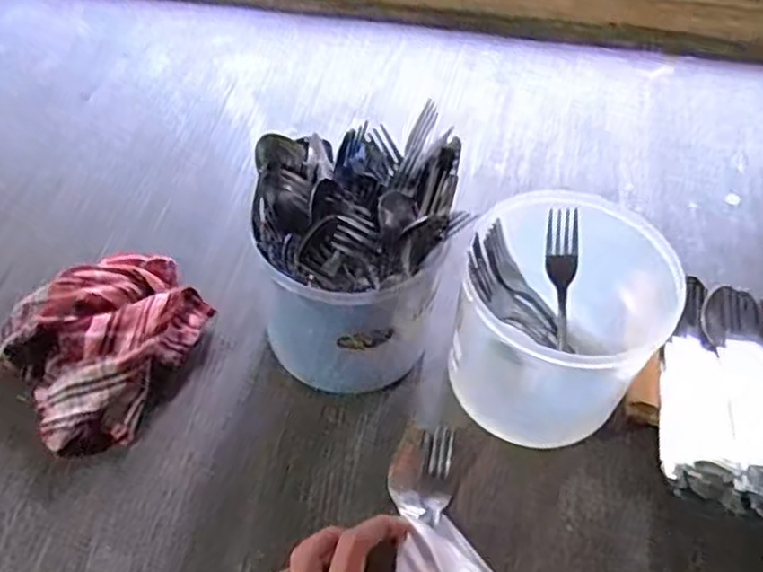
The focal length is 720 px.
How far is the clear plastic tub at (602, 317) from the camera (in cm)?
52.5
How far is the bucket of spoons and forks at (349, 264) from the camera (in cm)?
52.7
